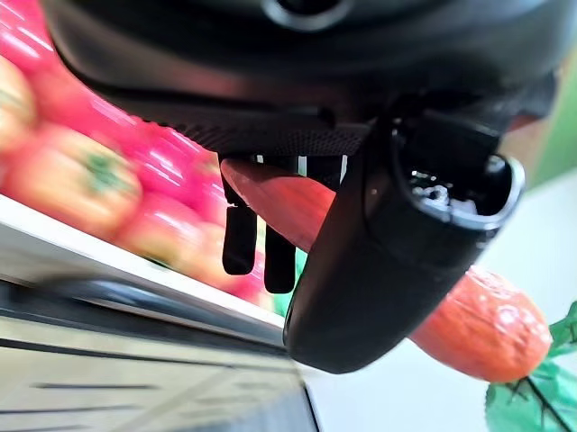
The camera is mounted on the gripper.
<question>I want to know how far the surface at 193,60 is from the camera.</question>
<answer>Approximately 4.4 cm.</answer>
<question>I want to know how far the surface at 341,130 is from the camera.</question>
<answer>Approximately 6.5 cm.</answer>
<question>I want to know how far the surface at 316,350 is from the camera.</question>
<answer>Approximately 8.8 cm.</answer>
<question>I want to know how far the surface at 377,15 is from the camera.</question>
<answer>Approximately 3.9 cm.</answer>
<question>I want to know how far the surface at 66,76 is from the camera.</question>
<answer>Approximately 18.3 cm.</answer>
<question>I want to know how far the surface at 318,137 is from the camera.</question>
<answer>Approximately 7.3 cm.</answer>
